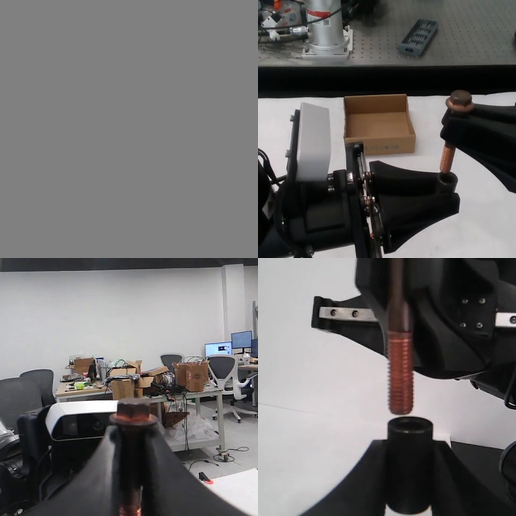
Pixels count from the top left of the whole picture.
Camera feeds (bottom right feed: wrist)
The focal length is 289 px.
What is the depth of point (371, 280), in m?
0.091
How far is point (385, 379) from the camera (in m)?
0.670
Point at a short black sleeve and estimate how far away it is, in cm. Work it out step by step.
Position in the image: (409, 466)
Opposite edges: (408, 514), (410, 416)
Span in the image = sqrt((410 - 408)^2 + (514 - 416)^2) = 98 px
Physical span: about 3.6 cm
Depth = focal length * physical span / span in the image = 289 * 3.6 / 98 = 10.6 cm
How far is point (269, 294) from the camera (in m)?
0.630
